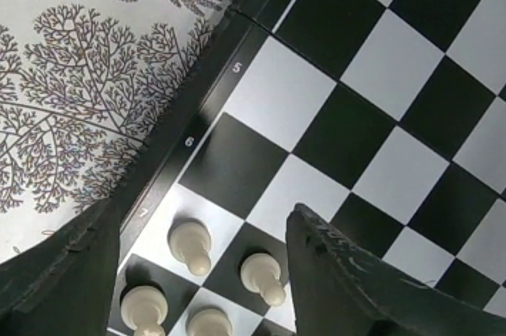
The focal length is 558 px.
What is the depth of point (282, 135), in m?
0.210
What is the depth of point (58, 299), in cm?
9.1
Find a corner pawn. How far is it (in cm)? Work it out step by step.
Pixel: (189, 244)
Edge pixels: (170, 249), (210, 247)
Span in pixels = sqrt((210 - 170)**2 + (249 - 247)**2) = 40 px
Real span ~ 1.5 cm
Depth = focal length * real span / span in pixels = 558 * 1.5 / 40 = 20.9 cm
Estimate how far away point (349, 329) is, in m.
0.085
